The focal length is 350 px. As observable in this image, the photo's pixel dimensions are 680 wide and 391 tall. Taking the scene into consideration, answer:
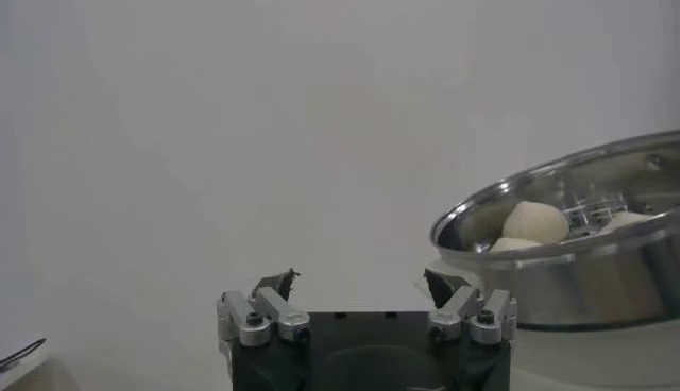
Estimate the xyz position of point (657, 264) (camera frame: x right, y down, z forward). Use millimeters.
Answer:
(222, 47, 243)

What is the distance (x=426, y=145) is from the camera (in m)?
0.65

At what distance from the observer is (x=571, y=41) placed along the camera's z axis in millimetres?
647

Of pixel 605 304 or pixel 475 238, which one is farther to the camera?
pixel 475 238

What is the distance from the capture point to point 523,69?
645 mm

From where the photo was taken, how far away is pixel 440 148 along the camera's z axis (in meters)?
0.65

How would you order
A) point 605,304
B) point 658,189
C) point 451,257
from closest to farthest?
point 605,304 → point 451,257 → point 658,189

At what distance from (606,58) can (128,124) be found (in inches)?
34.43

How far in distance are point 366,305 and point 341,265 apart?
3.85 inches

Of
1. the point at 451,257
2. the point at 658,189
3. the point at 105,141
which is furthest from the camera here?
the point at 105,141

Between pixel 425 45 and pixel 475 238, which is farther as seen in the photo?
pixel 425 45

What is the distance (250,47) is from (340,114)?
18.7cm

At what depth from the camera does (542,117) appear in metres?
0.66

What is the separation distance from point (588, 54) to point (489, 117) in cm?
22.5

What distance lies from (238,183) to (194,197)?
0.08 meters

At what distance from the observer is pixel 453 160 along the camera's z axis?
0.66 meters

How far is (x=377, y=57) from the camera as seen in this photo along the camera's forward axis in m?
0.61

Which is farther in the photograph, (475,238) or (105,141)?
(105,141)

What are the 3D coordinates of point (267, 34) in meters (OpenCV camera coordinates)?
(-0.125, -0.272, 0.584)

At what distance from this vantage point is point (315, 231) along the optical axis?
641 mm

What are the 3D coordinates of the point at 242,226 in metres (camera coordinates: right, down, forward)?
(-0.175, 0.053, 0.620)

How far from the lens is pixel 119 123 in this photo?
571 mm

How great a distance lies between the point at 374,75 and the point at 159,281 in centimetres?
52.1
